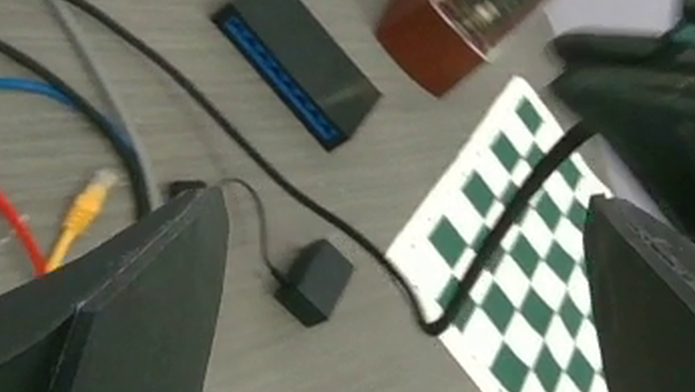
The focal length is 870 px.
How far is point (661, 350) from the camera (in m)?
0.10
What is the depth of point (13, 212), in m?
0.48
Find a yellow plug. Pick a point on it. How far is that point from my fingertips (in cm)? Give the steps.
Where the fingertips would meet: at (398, 203), depth ≈ 14.9 cm
Yellow plug: at (89, 204), depth ≈ 51.5 cm
Ahead = object depth − fingertip depth = 51.5 − 14.9 = 36.6 cm
Right of the fingertips ≈ -19.2 cm
Down from the fingertips ≈ 4.6 cm
Distance = √(ahead² + right² + down²) = √(36.6² + (-19.2)² + 4.6²) = 41.6 cm
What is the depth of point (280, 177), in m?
0.64
